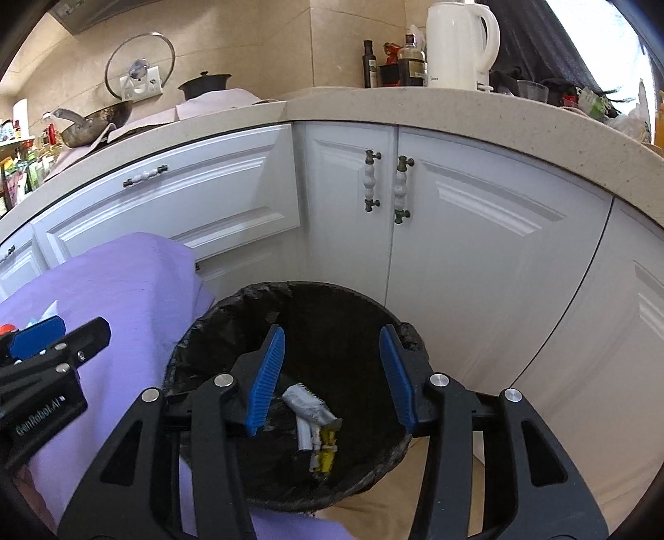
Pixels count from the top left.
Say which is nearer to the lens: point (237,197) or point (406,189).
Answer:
Point (406,189).
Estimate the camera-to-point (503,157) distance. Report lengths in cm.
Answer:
23.5 cm.
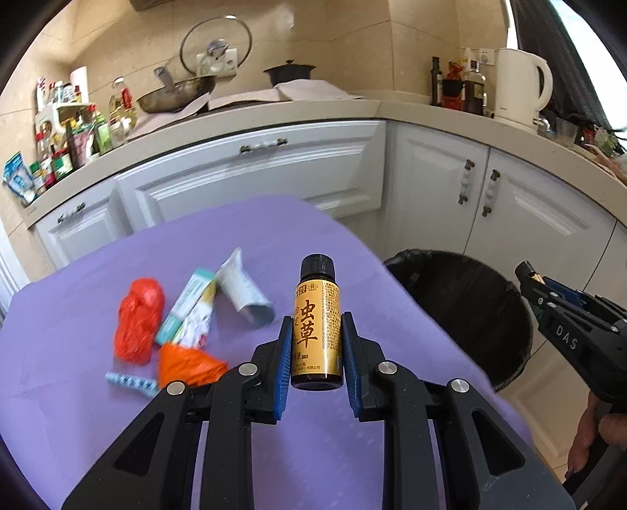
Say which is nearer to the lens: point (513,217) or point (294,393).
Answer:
Point (294,393).
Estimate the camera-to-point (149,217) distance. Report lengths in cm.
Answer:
50.1 cm.
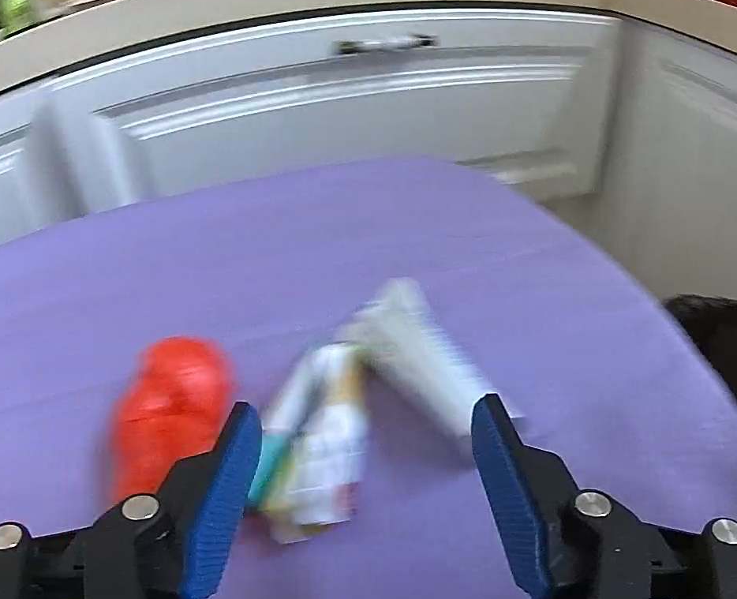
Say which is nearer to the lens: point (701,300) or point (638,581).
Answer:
Point (638,581).
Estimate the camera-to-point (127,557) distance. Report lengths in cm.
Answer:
6.1 cm.
